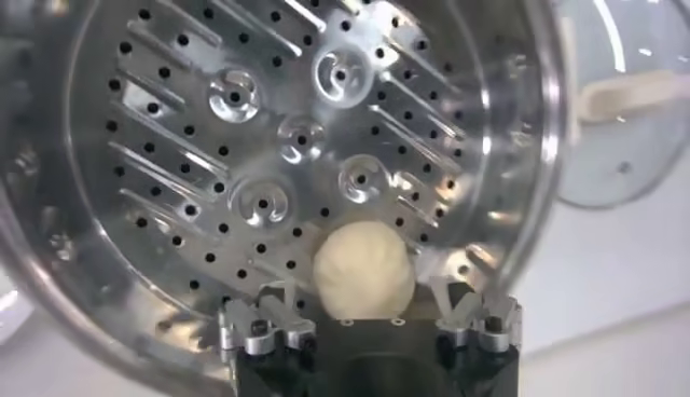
(1) What's the length of the vector from pixel x=316, y=170 to pixel x=234, y=188 (centimeters)?
Solution: 5.6cm
(2) What's the camera's distance to pixel x=179, y=133 (centimeters)?
Solution: 22.6cm
(3) Estimate the distance from the camera to pixel x=256, y=185. I need it in centimeters.
Solution: 24.1cm
(4) depth from camera for pixel x=113, y=195
I need it in centimeters.
Solution: 22.4cm
